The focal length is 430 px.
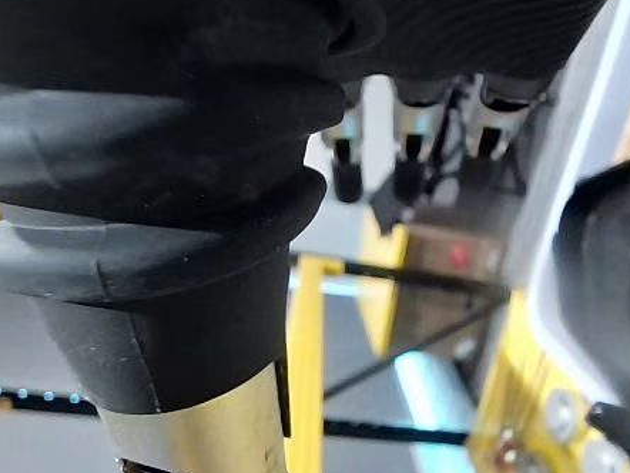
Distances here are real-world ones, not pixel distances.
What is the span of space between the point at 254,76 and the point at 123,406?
0.198 feet

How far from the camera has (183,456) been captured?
0.271ft

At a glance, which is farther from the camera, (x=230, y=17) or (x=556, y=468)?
(x=556, y=468)

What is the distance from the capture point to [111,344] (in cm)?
7.2

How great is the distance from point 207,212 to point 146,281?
1.3cm

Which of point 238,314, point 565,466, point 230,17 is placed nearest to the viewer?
point 230,17

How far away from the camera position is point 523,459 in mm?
717

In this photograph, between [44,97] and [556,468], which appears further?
[556,468]

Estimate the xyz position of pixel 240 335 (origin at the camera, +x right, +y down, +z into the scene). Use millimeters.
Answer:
(-13, 18, 77)

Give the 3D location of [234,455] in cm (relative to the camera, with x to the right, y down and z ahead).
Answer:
(-1.6, 4.4, 8.8)

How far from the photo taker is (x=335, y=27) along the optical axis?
6.2 centimetres

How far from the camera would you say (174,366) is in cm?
7.4

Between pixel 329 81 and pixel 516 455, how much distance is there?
86.5 centimetres

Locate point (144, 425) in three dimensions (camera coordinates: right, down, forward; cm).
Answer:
(-3.0, 3.4, 7.9)

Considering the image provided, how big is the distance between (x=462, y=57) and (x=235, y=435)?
0.087 metres

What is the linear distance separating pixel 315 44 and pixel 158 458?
0.251 feet

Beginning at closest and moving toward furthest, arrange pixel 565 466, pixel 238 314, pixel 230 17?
pixel 230 17 < pixel 238 314 < pixel 565 466

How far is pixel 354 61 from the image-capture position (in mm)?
81

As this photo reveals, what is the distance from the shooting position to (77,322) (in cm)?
7.1

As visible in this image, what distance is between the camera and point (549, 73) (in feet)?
0.294

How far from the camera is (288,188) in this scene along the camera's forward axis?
0.070m

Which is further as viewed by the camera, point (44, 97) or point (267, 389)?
point (267, 389)
